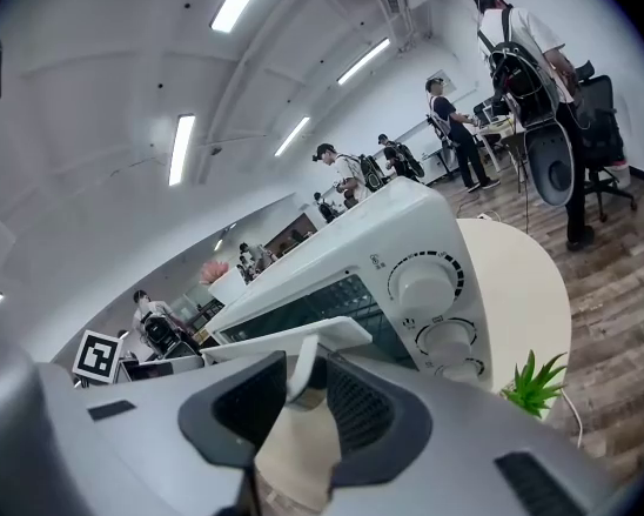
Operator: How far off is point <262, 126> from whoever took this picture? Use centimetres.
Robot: 342.8 centimetres
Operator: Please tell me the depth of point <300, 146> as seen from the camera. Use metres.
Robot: 4.765 metres
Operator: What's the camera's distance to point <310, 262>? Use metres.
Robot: 0.149 metres
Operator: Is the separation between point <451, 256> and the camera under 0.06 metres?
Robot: no
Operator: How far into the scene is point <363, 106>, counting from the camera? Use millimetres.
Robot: 3595 millimetres
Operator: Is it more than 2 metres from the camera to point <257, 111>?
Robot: yes
